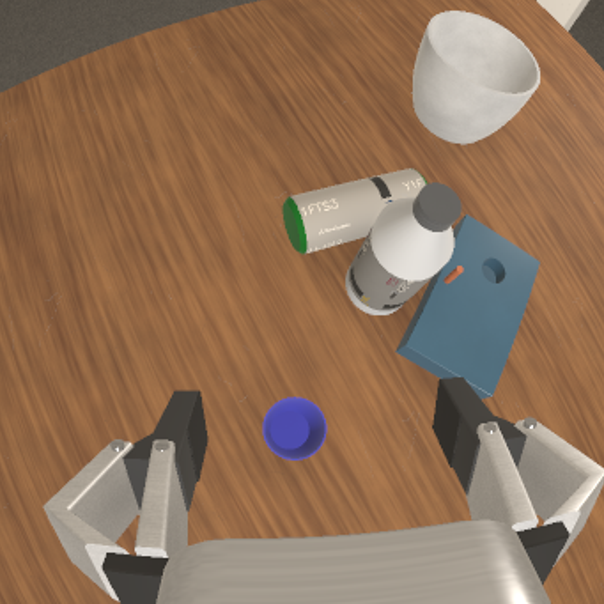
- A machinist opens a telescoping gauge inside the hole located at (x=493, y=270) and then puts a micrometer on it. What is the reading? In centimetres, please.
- About 2.7 centimeters.
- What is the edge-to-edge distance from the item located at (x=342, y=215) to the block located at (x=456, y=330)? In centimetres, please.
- About 3.3 centimeters.
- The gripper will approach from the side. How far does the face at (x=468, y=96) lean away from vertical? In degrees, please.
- About 2°.
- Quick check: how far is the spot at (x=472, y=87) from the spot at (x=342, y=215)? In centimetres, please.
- About 18.5 centimeters.
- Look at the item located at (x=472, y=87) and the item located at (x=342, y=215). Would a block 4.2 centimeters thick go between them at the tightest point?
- Yep.
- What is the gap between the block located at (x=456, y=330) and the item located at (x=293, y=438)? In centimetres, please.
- About 9.5 centimeters.
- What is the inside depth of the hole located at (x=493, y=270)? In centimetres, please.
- About 1.9 centimeters.
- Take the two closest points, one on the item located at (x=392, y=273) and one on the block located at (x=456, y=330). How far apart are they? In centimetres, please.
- About 1.4 centimeters.
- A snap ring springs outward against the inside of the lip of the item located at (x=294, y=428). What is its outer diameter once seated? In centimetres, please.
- About 4.5 centimeters.
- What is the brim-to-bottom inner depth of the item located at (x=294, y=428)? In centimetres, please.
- About 4.1 centimeters.
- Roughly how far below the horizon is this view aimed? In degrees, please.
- About 71°.
